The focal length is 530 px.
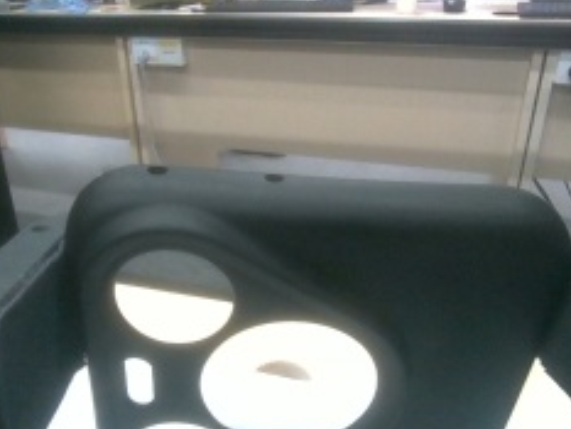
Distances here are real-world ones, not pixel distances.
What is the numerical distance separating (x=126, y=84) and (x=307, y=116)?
58.5 cm

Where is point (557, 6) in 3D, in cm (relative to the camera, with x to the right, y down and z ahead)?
(71.0, -54.5, 141.1)

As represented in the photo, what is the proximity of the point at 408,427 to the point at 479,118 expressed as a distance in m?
1.520

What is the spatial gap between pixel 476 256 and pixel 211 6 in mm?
1657

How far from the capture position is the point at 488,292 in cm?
8.4

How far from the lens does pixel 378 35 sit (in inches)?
41.23

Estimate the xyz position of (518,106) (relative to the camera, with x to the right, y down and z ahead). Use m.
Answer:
(0.621, -0.289, 1.450)

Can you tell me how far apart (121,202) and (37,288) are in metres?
0.017

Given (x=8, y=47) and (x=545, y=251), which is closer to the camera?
(x=545, y=251)

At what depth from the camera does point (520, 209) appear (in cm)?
8.2

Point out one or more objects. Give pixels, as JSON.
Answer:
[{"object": "black phone case", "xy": [314, 337]}]

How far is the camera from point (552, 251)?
0.083 metres

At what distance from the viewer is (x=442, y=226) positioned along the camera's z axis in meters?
0.080

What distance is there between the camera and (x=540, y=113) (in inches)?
55.98

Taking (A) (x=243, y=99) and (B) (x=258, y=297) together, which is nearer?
(B) (x=258, y=297)

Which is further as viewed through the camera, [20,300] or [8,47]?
[8,47]

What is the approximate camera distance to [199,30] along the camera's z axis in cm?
111.5

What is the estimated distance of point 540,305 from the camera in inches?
3.39
